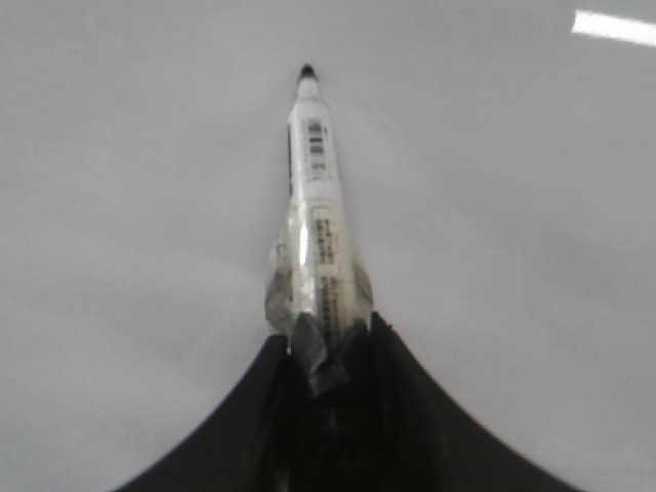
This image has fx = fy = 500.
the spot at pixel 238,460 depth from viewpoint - 7 cm
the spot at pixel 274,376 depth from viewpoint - 9 cm
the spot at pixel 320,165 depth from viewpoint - 19 cm
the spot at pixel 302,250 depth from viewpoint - 13 cm
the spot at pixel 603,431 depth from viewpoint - 19 cm
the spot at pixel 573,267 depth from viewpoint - 20 cm
